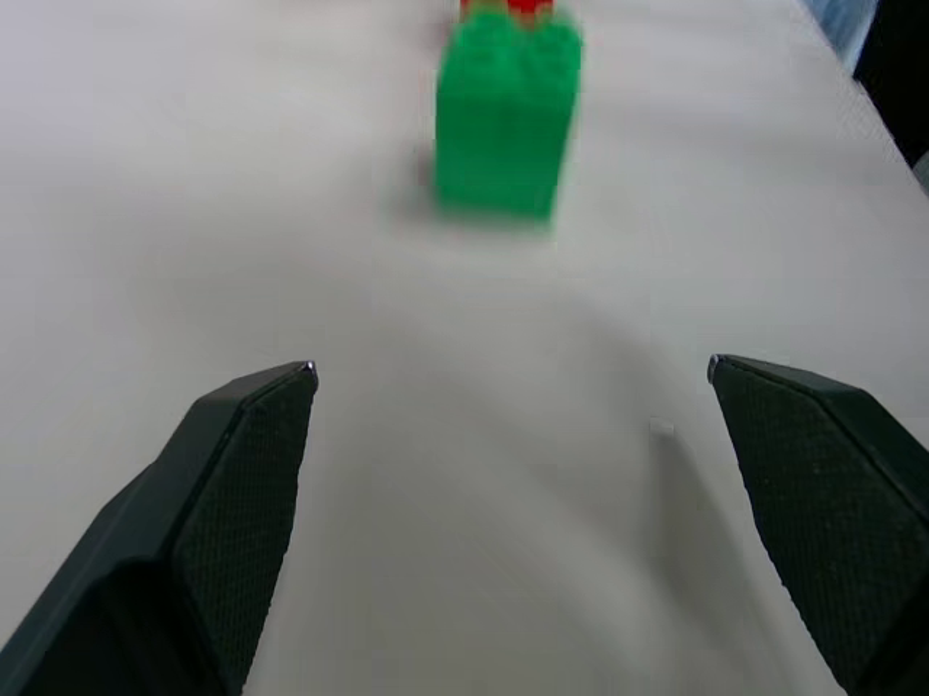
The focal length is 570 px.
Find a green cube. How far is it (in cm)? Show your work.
Pixel: (508, 76)
Endpoints: (437, 101), (571, 118)
Apparent size = sqrt((571 - 437)**2 + (118 - 101)**2) = 135 px
Physical size ~ 3.3 cm
Distance = focal length * physical size / apparent size = 570 * 3.3 / 135 = 13.9 cm
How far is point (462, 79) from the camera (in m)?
0.135
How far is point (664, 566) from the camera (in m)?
0.101
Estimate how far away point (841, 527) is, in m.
0.067
